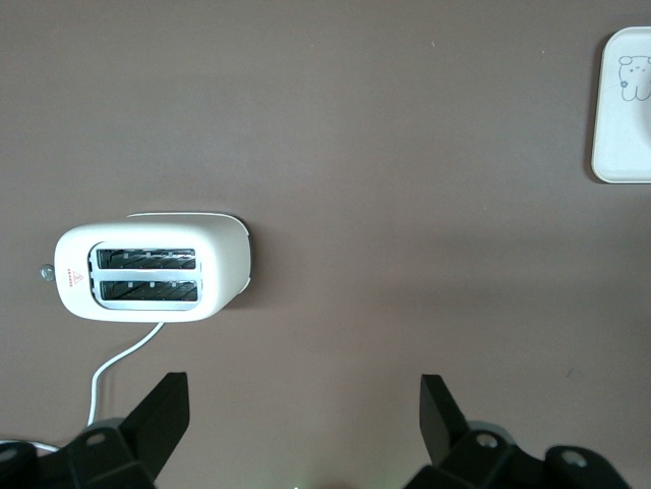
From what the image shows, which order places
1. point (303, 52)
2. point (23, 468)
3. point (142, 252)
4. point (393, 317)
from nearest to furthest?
1. point (23, 468)
2. point (142, 252)
3. point (303, 52)
4. point (393, 317)

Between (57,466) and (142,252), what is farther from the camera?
(142,252)

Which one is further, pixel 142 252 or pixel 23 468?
pixel 142 252

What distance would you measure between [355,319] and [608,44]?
1.830 feet

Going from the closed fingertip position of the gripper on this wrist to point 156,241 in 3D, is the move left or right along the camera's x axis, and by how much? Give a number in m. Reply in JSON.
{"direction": "left", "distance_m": 0.205}

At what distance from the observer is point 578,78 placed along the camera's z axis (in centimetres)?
58.4

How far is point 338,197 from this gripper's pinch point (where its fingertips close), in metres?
0.485

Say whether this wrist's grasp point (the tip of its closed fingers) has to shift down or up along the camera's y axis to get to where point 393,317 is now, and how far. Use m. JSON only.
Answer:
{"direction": "down", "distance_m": 0.051}

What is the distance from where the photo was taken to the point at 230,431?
2.290 ft

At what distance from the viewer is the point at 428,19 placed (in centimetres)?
58.1

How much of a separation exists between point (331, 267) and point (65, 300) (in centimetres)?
37.3

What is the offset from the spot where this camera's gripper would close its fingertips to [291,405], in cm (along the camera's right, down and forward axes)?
(-5.5, 21.1, 52.1)

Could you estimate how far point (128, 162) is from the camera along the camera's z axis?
63.3cm

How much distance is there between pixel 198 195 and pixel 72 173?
0.697 ft

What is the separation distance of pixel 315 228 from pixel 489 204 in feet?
0.909

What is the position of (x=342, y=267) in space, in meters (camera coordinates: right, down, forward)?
(0.022, 0.030, 0.643)

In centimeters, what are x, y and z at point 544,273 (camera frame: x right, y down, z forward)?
(34.7, 4.0, 63.0)

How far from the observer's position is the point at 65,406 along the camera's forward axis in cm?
70.5

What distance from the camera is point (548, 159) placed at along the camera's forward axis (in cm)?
60.3

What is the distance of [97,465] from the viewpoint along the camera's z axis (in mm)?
97

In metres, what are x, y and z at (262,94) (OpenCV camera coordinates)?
(-0.102, -0.239, 0.607)

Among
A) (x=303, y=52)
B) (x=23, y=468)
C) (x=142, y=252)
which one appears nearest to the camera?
(x=23, y=468)

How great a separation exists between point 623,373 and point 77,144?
0.971 m

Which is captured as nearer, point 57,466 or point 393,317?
point 57,466

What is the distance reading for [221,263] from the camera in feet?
1.637

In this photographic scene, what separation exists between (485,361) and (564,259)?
207 millimetres

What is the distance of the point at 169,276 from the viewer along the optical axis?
0.506 meters
